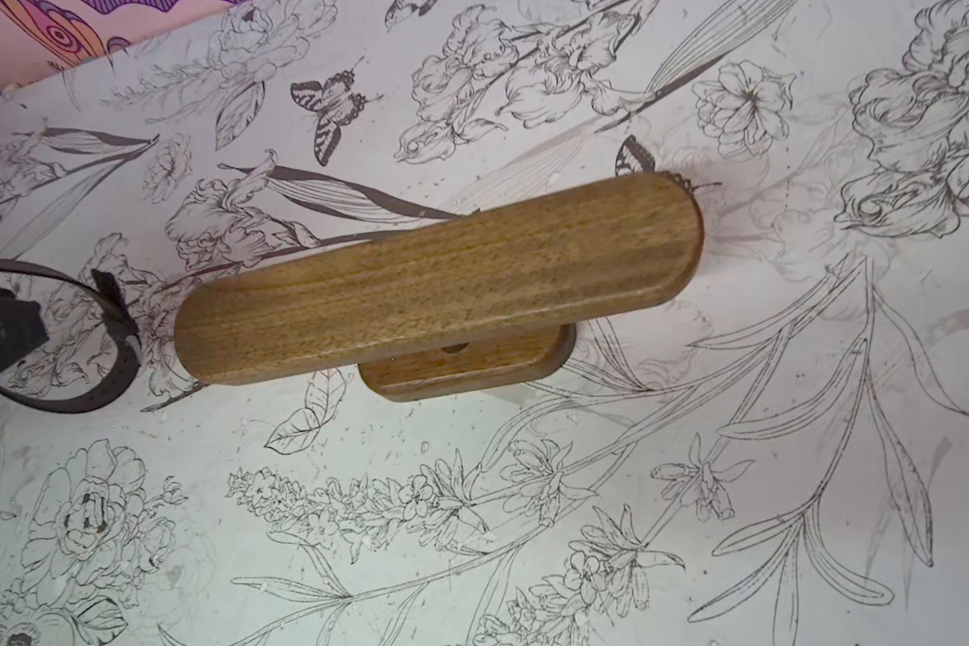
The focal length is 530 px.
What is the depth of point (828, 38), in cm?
30.1
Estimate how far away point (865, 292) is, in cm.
25.5
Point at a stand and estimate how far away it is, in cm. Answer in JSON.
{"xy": [442, 280], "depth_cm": 22.8}
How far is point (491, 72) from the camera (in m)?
0.37
